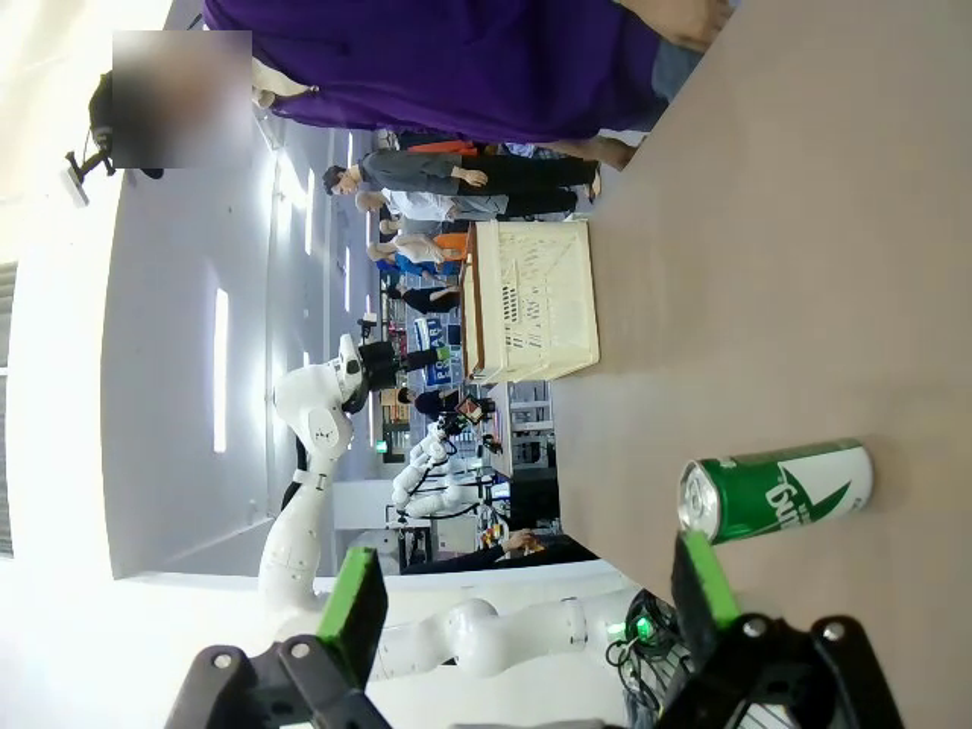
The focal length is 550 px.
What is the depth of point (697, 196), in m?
0.564
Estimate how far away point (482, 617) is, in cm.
92.1
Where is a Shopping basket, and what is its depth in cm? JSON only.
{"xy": [530, 304], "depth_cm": 83.4}
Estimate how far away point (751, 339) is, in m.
0.475
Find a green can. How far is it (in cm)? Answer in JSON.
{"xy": [776, 488], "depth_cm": 27.8}
